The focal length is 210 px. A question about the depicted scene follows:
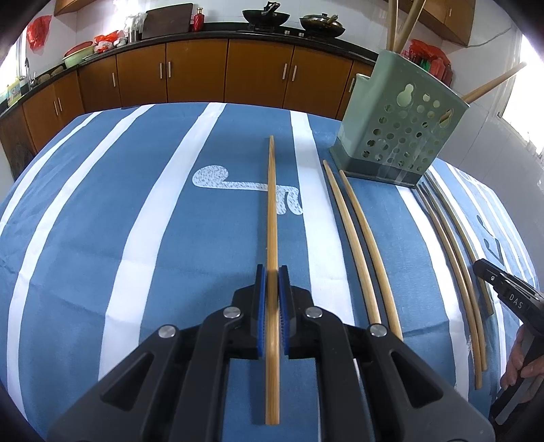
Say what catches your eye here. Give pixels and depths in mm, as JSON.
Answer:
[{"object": "long bamboo chopstick", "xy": [271, 204], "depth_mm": 165}, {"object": "green perforated utensil holder", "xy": [397, 132], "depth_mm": 172}]

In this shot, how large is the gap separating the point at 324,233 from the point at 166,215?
4.89 inches

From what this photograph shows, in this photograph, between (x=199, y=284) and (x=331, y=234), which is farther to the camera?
(x=331, y=234)

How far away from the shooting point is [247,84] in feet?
3.51

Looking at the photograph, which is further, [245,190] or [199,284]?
[245,190]

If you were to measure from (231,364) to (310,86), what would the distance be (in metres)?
1.39

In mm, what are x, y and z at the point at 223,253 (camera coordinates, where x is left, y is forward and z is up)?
(32, 136, -21)

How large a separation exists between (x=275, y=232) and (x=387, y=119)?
0.15 m

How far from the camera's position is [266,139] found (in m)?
0.24

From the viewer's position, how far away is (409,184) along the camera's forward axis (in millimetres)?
232

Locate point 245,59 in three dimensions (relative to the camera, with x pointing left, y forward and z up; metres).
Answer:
(0.149, 0.937, 0.940)

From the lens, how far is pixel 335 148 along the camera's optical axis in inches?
9.24

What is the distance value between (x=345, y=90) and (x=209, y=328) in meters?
1.47

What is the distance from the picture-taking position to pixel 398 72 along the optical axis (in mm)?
118

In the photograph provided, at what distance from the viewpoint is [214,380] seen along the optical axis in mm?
43

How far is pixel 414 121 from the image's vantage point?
158mm

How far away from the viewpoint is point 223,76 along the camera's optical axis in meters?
1.01

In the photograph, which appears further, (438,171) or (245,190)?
(438,171)
